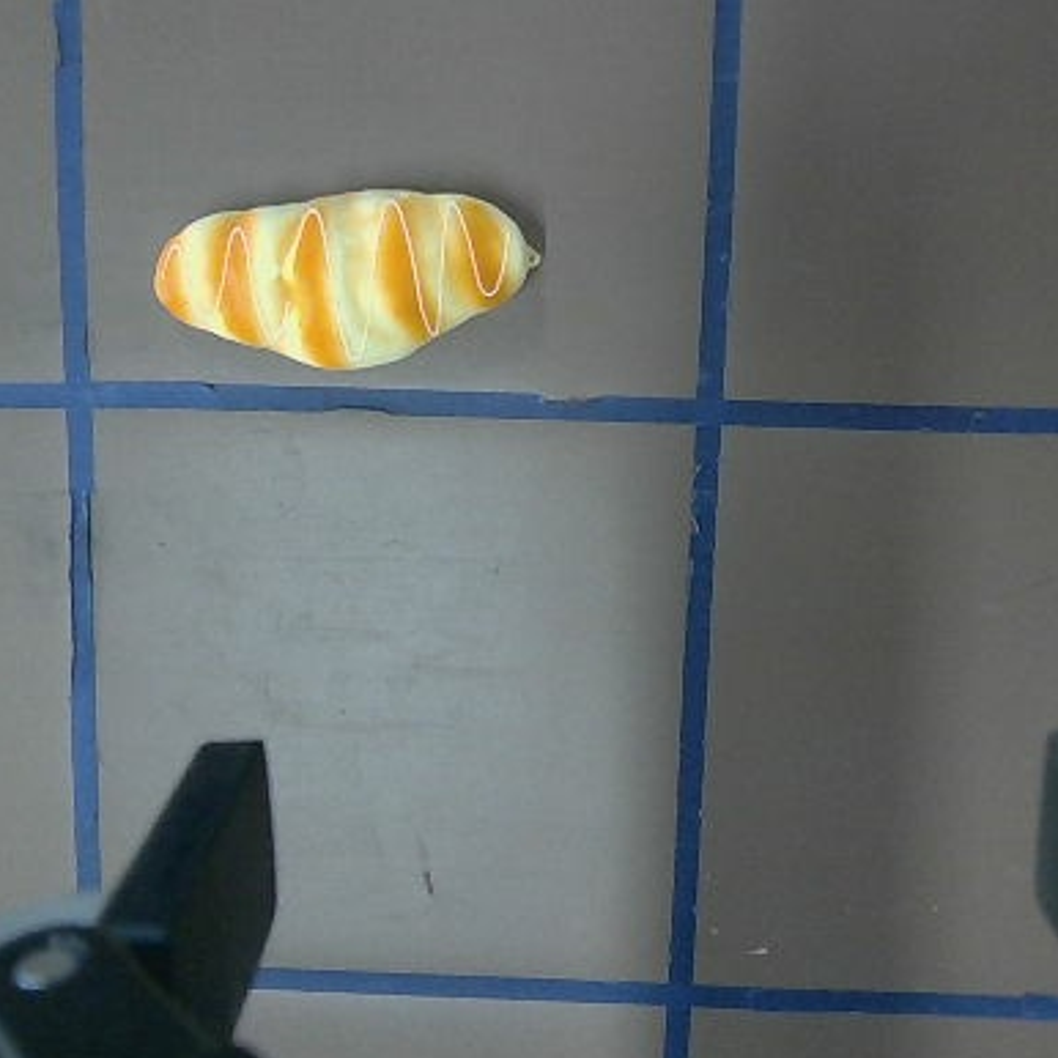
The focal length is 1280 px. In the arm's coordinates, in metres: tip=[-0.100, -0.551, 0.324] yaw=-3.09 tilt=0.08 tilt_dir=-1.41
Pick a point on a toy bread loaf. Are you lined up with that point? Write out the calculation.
Toy bread loaf: at (343, 278)
Where the gripper would land: (623, 438)
Offset right in the picture ≈ -0.096 m
Offset up in the picture ≈ 0.062 m
Picture right, in the arm's axes = (cos(yaw), sin(yaw)) = (cos(-3.09), sin(-3.09)) = (-0.999, -0.052)
Picture up, in the arm's axes = (-sin(yaw), cos(yaw)) = (0.052, -0.999)
Move = offset right × picture right + offset up × picture up = -0.096 × (-0.999, -0.052) + 0.062 × (0.052, -0.999) = (0.099, -0.057) m
New position = tip + move = (-0.100, -0.551) + (0.099, -0.057) = (-0.001, -0.608) m
Distance to move = √(0.099² + (-0.057)²) = 0.114 m
Lined up (within 0.02 m)? 0.114 ≥ 0.02, so no
